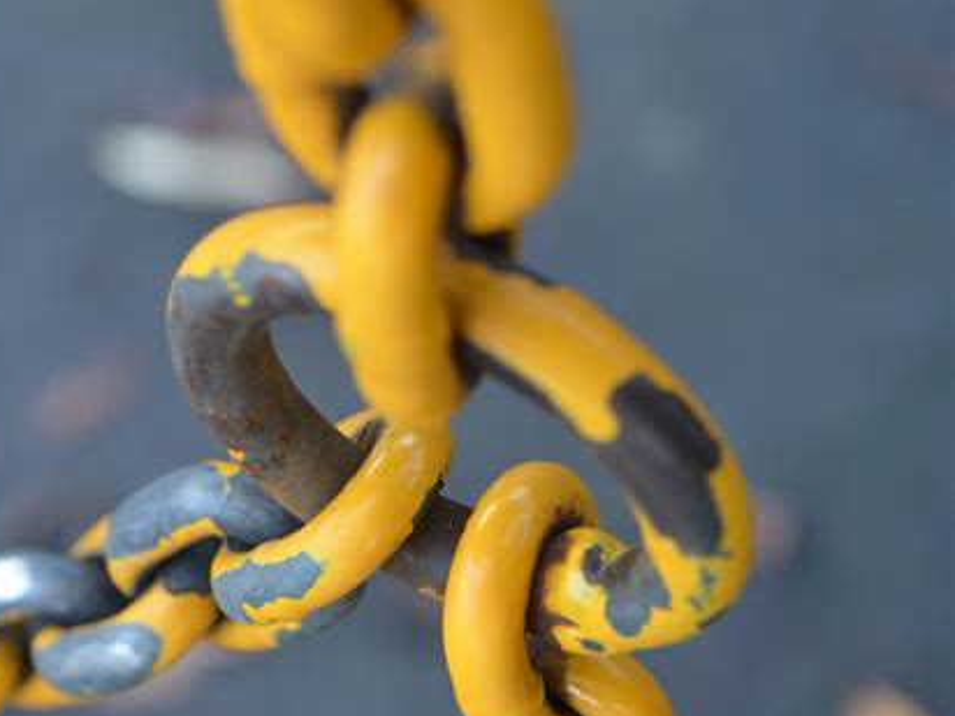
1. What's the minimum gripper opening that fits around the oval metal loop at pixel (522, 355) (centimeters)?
4.1 centimeters
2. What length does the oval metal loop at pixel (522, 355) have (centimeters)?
8.0 centimeters
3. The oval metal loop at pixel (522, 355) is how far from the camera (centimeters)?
31.4 centimeters
